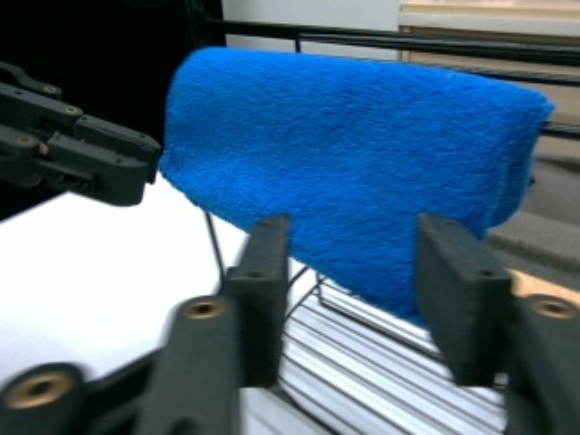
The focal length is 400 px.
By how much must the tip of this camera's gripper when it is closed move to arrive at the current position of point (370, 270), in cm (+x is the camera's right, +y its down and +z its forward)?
(0.9, 1.1, 1.4)

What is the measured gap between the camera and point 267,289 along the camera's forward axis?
2.85 inches

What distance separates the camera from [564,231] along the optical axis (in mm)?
1363

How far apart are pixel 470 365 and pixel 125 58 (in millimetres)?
1718

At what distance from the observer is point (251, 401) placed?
0.33 metres

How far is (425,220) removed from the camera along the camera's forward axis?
9.0cm

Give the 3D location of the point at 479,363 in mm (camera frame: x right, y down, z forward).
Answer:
(35, 27, 69)

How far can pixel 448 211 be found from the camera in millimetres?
115

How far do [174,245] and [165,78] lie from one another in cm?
136.0

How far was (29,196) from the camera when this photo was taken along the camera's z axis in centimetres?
147.0

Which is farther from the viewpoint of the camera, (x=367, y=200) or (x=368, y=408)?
(x=368, y=408)

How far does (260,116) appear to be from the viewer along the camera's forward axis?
16.3 cm

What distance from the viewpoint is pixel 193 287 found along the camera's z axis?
0.45 m

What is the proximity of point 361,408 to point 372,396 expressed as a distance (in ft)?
0.05

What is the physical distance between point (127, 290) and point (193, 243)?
0.10m

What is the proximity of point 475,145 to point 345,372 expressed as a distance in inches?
10.94

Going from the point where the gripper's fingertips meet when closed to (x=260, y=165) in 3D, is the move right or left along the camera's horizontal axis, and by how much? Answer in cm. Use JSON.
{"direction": "left", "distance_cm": 2.9}

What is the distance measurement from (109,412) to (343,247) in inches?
3.59

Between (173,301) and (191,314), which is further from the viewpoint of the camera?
(173,301)

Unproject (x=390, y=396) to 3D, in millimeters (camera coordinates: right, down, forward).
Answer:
(84, 149, 322)

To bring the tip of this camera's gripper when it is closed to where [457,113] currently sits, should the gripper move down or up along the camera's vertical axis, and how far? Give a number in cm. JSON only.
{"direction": "up", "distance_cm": 3.9}

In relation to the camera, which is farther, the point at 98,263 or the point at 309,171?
the point at 98,263

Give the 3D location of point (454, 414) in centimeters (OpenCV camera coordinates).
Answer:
(13.0, 15.6, 30.2)

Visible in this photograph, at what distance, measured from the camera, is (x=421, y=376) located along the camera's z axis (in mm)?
333

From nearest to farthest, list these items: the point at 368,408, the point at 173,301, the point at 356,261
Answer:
the point at 356,261 < the point at 368,408 < the point at 173,301

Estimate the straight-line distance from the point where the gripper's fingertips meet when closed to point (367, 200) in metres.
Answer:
0.03

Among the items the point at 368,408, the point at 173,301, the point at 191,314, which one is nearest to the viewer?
the point at 191,314
